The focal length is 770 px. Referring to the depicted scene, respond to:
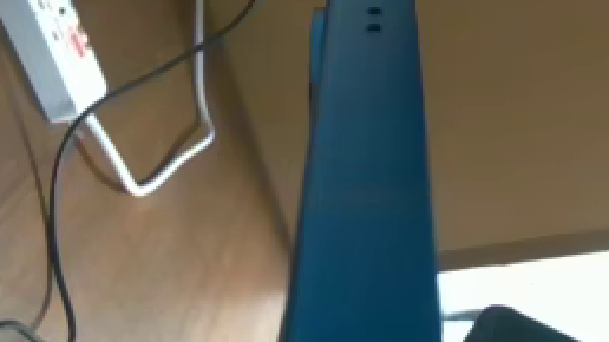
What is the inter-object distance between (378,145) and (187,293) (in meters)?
0.645

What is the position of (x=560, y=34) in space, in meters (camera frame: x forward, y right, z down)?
(0.861, 0.295, -0.157)

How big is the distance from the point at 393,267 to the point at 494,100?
86.2 centimetres

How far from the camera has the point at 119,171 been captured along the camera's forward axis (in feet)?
2.102

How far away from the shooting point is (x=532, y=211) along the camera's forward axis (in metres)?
0.978

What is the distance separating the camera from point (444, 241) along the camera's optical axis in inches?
40.20

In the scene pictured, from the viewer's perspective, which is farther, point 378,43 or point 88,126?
point 88,126

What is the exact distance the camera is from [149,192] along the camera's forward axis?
694 mm

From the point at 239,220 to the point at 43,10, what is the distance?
0.407 meters

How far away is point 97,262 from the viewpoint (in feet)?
1.935

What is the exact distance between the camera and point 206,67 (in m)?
0.889

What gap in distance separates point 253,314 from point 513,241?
1.195ft

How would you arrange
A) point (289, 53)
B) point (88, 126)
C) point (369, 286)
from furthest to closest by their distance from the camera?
1. point (289, 53)
2. point (88, 126)
3. point (369, 286)

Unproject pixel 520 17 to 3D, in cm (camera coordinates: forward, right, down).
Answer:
(86.2, 24.7, -17.4)

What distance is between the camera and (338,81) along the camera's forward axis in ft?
0.377

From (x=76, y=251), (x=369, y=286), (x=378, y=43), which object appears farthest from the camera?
(x=76, y=251)

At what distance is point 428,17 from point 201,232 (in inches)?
14.01

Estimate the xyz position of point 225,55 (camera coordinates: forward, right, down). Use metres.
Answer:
(0.947, -0.092, -0.138)

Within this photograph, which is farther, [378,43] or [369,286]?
[378,43]

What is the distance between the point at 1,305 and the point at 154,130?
281 mm

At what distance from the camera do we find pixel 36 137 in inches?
21.58

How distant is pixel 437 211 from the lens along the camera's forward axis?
100.1cm

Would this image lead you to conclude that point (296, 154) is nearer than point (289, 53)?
No
